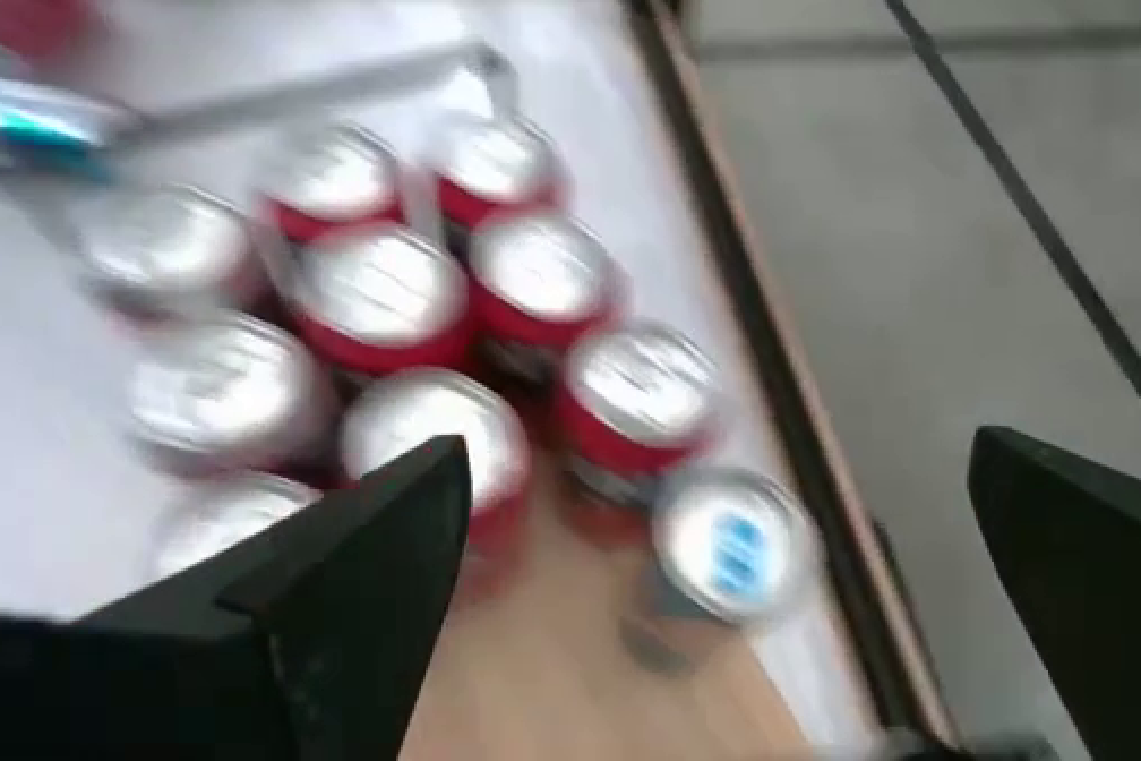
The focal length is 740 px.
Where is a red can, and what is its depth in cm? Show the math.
Pixel: (336, 175)
Opposite edges: (262, 193), (398, 167)
Size in pixels = sqrt((398 - 262)^2 + (193 - 167)^2) = 138 px
Physical size: about 5.7 cm
Depth = focal length * physical size / size in pixels = 740 * 5.7 / 138 = 30.6 cm
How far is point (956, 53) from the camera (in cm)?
218.2
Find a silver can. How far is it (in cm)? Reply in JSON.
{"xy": [229, 395], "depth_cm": 25.9}
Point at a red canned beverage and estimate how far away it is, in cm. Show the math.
Pixel: (637, 406)
Opposite edges: (630, 326), (647, 508)
Size in pixels = sqrt((647 - 630)^2 + (508 - 326)^2) = 183 px
Physical size: about 7.6 cm
Depth = focal length * physical size / size in pixels = 740 * 7.6 / 183 = 30.7 cm
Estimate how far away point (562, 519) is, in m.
0.384
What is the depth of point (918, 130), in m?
1.970
